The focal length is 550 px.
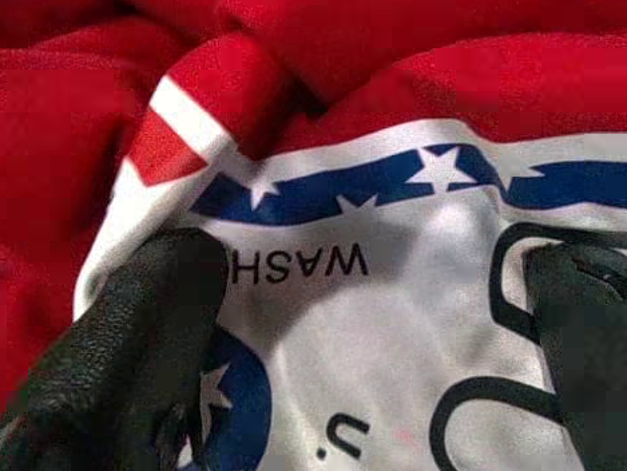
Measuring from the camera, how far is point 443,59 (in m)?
0.093

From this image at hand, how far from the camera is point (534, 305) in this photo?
0.307 feet

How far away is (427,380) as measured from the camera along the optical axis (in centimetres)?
10.0

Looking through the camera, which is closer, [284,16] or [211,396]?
[284,16]

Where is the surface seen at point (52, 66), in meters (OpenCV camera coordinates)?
(-0.048, -0.031, 0.100)

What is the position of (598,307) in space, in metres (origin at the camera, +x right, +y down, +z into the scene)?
(0.041, 0.010, 0.076)

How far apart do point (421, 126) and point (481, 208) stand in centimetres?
1.8

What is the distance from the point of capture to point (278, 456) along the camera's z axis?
0.112 meters

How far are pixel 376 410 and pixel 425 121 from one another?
0.055 meters

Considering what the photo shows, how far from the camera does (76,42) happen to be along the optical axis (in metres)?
0.098

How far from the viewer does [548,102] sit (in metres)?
0.082

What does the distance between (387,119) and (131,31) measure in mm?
51

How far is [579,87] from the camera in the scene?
0.263ft

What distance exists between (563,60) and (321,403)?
0.078m

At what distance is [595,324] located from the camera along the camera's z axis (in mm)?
77

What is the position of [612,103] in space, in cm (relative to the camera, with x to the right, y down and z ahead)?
(4.5, -2.0, 7.9)

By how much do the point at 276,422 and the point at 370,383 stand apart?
0.076 ft

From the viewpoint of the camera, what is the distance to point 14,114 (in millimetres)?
95

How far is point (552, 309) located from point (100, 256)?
0.078 m
